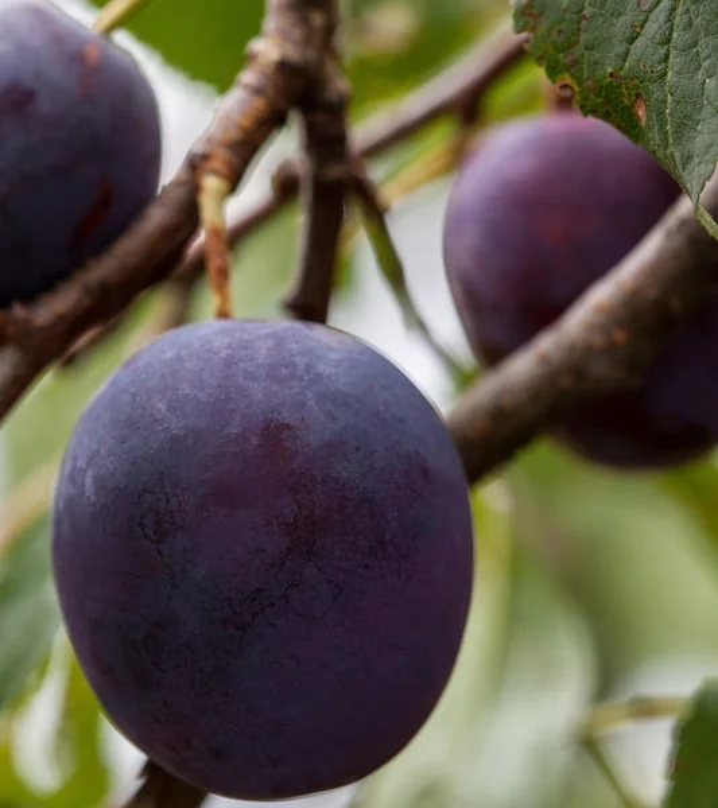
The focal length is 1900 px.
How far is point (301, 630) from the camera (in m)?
0.157
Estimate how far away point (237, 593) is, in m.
0.156
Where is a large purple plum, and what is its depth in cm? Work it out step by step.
Location: (263, 555)
Edge pixels: (235, 321), (291, 793)
Apparent span = √((291 - 235)² + (793 - 321)²) = 475 px
True span ≈ 4.0 cm
Depth = focal length · true span / apparent span = 1900 · 4.0 / 475 = 16.0 cm
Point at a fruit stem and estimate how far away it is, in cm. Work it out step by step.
Location: (216, 239)
Edge pixels: (210, 173), (222, 318)
Apparent span = √((222 - 210)² + (318 - 173)²) = 145 px
True span ≈ 1.3 cm
Depth = focal length · true span / apparent span = 1900 · 1.3 / 145 = 17.0 cm
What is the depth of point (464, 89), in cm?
25.8
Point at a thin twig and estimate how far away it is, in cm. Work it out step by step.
Location: (322, 195)
Edge pixels: (311, 319), (333, 55)
Apparent span = √((333 - 311)² + (319 - 55)²) = 265 px
True span ≈ 2.7 cm
Depth = focal length · true span / apparent span = 1900 · 2.7 / 265 = 19.4 cm
